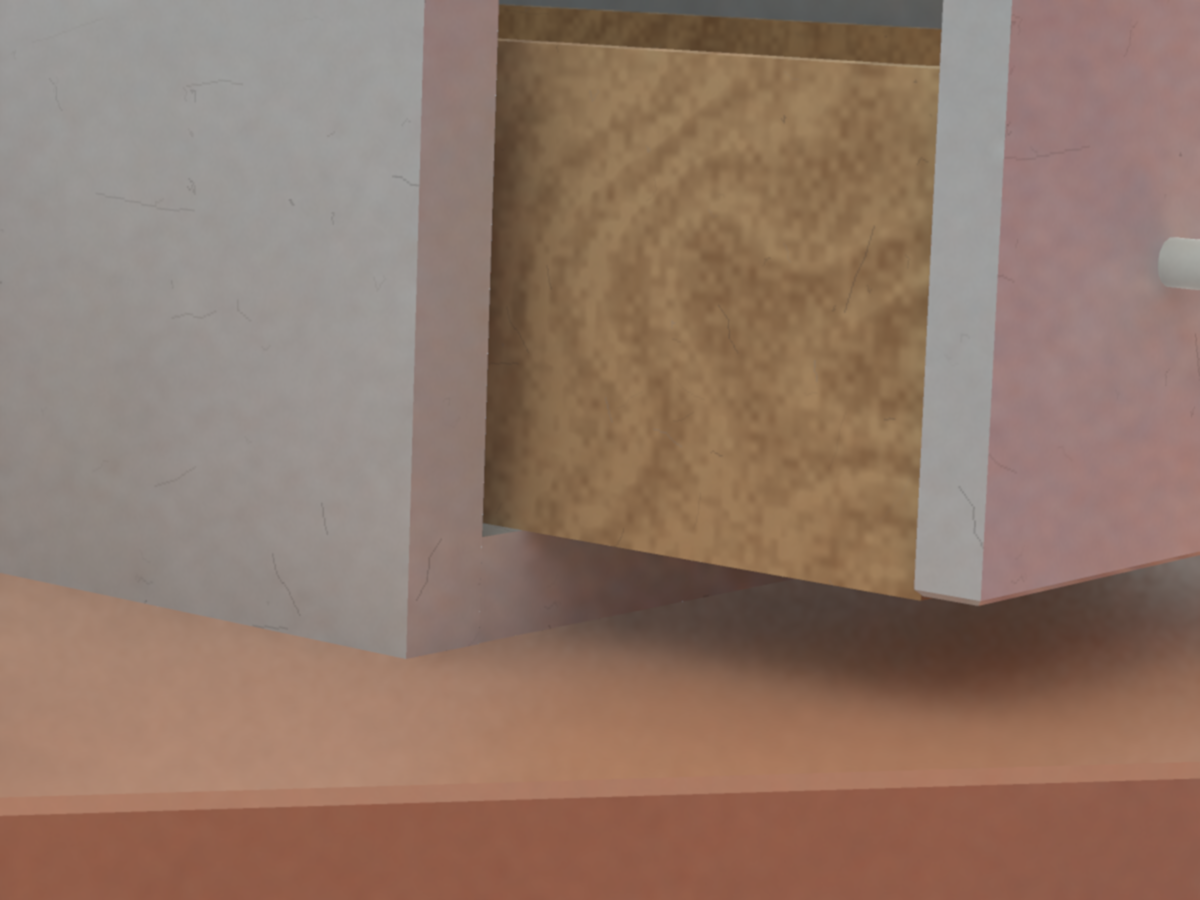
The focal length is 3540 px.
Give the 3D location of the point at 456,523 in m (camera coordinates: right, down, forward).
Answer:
(-0.023, 0.012, 0.575)

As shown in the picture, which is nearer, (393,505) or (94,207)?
(393,505)

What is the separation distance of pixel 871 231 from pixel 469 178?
0.069 metres

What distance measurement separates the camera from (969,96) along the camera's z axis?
523 mm

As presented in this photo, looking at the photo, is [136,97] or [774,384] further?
[136,97]

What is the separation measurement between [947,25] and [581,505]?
4.19 inches

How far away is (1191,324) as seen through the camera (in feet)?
1.869

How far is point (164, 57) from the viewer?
0.592 meters

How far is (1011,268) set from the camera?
52.6 cm

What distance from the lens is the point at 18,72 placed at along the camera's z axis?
615 millimetres

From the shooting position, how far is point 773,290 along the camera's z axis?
0.552 metres

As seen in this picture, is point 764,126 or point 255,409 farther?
point 255,409

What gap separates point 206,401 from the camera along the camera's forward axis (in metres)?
0.593

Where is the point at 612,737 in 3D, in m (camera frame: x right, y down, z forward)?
(0.002, 0.042, 0.520)

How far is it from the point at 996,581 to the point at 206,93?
157 millimetres

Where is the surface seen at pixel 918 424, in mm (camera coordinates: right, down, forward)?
(48, -4, 537)

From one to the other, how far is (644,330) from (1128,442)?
0.259 ft

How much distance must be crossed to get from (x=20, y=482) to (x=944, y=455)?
0.590ft

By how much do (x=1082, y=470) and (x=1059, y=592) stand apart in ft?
0.336

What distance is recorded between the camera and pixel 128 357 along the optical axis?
604 millimetres

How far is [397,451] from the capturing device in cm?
56.7
